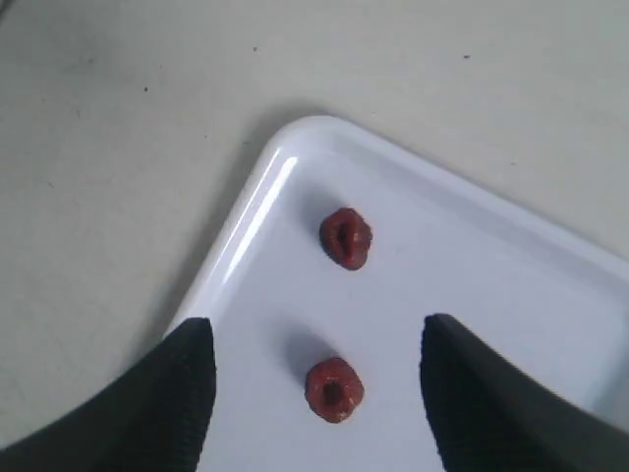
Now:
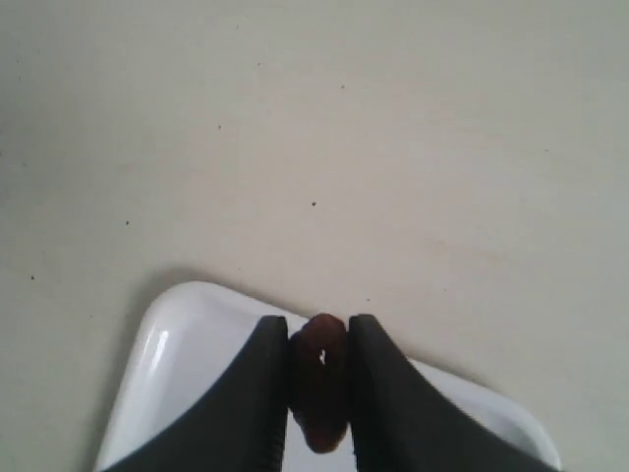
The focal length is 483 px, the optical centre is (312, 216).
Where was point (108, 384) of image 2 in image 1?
[217, 205]
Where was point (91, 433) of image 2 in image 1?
[194, 247]
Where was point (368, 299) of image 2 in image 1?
[511, 163]
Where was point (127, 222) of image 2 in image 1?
[254, 48]
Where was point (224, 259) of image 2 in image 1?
[358, 100]
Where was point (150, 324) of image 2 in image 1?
[274, 151]
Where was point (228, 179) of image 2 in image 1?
[377, 16]
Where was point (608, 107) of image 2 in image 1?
out of view
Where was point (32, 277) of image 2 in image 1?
[146, 89]
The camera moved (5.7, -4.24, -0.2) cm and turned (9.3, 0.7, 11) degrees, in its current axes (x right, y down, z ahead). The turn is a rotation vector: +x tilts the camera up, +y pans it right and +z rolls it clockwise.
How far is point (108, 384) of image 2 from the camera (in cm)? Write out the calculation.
Match in image 1: (217, 205)
Lens distortion: small
Corrected for the turn = (217, 205) rotated by (-9.3, -0.7, -11) degrees = (217, 303)
Parallax in x = 217 − 108 = 109 px
Pixels from centre = 217 − 312 = -95 px
Depth = (focal length × move right − pixels from centre × move ahead) ÷ parallax = (483 × 5.7 − (-95) × (-0.2)) ÷ 109 = (2753.1 − 19) ÷ 109 = 2734.1 ÷ 109 = 25.1 cm
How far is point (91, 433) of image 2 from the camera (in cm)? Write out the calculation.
Match in image 1: (194, 247)
Lens distortion: small
Corrected for the turn = (194, 247) rotated by (-9.3, -0.7, -11) degrees = (200, 351)
Parallax in x = 200 − 91 = 109 px
Pixels from centre = 200 − 312 = -112 px
Depth = (focal length × move right − pixels from centre × move ahead) ÷ parallax = (483 × 5.7 − (-112) × (-0.2)) ÷ 109 = (2753.1 − 22.4) ÷ 109 = 2730.7 ÷ 109 = 25.1 cm
